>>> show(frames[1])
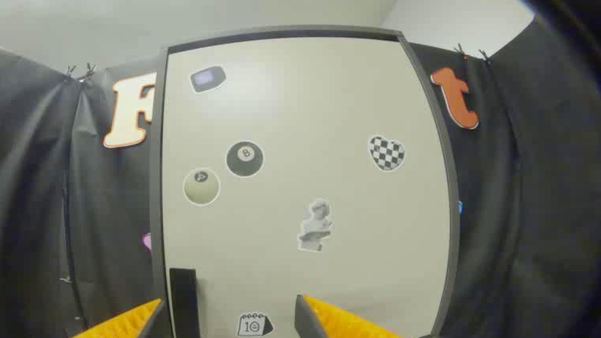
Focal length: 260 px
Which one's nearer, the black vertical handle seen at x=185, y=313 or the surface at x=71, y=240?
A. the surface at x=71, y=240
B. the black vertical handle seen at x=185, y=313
B.
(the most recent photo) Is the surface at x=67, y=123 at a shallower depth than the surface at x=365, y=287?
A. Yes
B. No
B.
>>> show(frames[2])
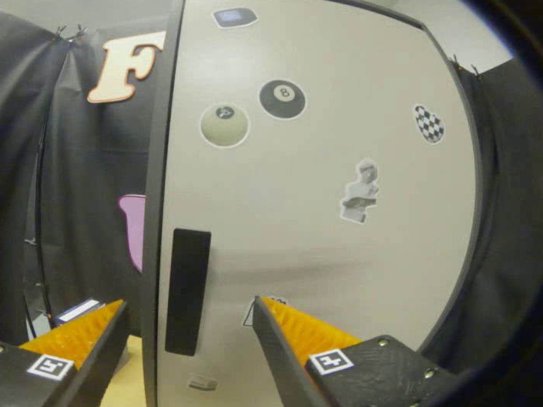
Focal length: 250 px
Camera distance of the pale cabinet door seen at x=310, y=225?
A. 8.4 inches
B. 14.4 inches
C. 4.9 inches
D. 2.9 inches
A.
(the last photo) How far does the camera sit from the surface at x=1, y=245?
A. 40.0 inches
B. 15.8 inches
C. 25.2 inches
B.
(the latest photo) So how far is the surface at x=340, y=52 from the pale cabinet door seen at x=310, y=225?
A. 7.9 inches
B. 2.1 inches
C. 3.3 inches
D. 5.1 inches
A.
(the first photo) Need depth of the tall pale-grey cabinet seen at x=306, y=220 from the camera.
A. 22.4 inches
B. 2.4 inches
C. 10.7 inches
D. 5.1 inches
C.
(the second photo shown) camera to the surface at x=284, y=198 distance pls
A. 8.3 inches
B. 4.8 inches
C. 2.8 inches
A.
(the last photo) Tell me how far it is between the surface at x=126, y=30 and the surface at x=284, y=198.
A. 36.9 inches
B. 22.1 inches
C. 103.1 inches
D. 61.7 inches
A.
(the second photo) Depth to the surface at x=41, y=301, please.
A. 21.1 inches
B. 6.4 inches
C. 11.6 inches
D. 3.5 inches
A.
